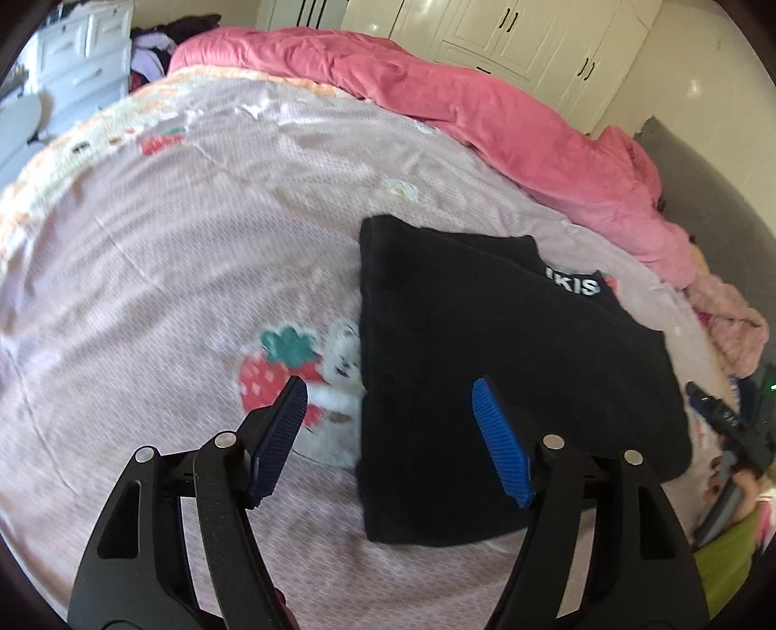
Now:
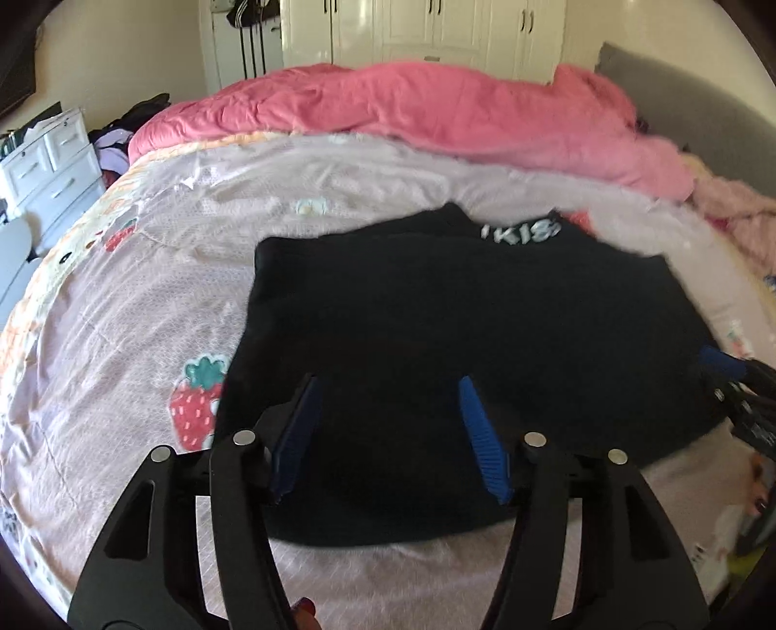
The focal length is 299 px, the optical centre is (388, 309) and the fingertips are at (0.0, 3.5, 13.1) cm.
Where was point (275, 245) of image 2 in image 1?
[398, 227]
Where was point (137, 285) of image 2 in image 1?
[190, 208]
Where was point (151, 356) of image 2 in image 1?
[208, 307]
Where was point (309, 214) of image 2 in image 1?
[402, 197]
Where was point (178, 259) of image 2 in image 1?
[252, 194]
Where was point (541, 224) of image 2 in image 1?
[590, 282]
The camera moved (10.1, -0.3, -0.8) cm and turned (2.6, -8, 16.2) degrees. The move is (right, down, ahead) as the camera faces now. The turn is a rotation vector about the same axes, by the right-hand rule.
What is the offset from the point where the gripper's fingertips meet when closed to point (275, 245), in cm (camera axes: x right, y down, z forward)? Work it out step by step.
Same point in image 1: (398, 227)
Lens distortion: small
Corrected for the turn = (398, 227) rotated by (-2.6, 8, -16.2) degrees = (418, 235)
Shift in x = 418 − 275 = 143 px
Pixels from centre = 418 − 388 = 30 px
Depth = (focal length × move right − pixels from centre × move ahead) ÷ shift = (299 × 10.1 − 30 × (-0.8)) ÷ 143 = (3019.9 − (-24)) ÷ 143 = 3043.9 ÷ 143 = 21.3 cm
Right of the camera ≈ -8.6 cm
Down from the camera ≈ -4.8 cm
From the fingertips = (right, down, depth) − fingertips = (-8.6, -4.8, 21.3) − (0.0, 3.5, 13.1) = (-8.6, -8.3, 8.2) cm
Would the fingertips close on that exact spot? no
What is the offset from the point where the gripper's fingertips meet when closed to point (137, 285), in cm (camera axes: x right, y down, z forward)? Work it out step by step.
Same point in image 1: (190, 208)
Lens distortion: too large to triangulate
Depth ≈ 20.9 cm
Right of the camera ≈ -23.8 cm
Down from the camera ≈ -2.3 cm
From the fingertips = (right, down, depth) − fingertips = (-23.8, -2.3, 20.9) − (0.0, 3.5, 13.1) = (-23.8, -5.8, 7.8) cm
Would the fingertips close on that exact spot? no
